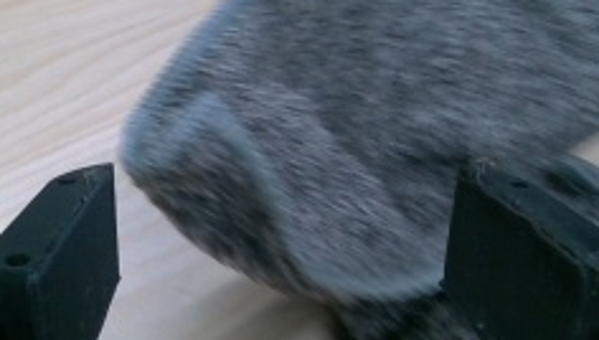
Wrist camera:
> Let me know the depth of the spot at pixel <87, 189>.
90 mm
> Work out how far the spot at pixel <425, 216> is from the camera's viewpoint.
162 mm
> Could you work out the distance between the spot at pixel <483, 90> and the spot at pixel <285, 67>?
60 mm
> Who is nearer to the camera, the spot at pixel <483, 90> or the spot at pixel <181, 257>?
the spot at pixel <483, 90>
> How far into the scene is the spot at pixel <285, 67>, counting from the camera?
150 mm
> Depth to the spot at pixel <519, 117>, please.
171 mm
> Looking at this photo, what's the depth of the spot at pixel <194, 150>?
122 mm
